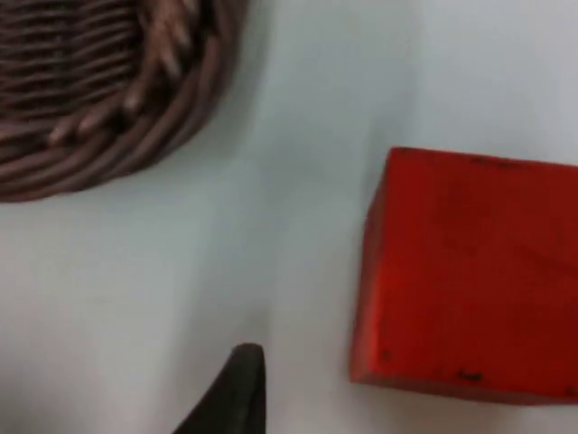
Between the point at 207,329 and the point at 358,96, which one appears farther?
the point at 358,96

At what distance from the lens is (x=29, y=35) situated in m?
0.180

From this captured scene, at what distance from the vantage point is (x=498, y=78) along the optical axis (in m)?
0.189

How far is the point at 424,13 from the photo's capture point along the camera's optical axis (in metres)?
0.198

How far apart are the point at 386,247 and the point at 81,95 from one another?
0.110 metres

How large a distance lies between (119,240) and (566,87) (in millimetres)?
157

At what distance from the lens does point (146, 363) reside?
0.531 feet

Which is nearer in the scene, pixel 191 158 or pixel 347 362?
pixel 347 362

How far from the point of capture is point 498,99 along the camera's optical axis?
18.7 centimetres

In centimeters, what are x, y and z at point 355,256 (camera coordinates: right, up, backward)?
(2.1, -0.7, -17.1)

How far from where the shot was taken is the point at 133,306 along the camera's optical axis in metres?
0.167

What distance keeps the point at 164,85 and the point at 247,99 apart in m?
0.078

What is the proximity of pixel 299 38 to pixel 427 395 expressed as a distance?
4.98 inches

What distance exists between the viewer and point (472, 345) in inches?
4.46

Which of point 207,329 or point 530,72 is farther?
point 530,72

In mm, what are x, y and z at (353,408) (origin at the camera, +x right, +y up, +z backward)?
(19, -50, -157)

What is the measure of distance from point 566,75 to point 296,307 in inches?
4.81

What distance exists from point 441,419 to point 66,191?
11.5 cm

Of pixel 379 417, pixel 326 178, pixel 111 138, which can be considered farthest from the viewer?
pixel 326 178

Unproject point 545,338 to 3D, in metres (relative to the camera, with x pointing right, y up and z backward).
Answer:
(0.052, -0.022, -0.113)

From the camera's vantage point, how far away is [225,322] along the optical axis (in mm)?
165

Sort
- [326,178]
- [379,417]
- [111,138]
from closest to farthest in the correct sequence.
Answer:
[111,138], [379,417], [326,178]

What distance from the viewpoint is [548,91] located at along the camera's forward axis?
18.8 cm
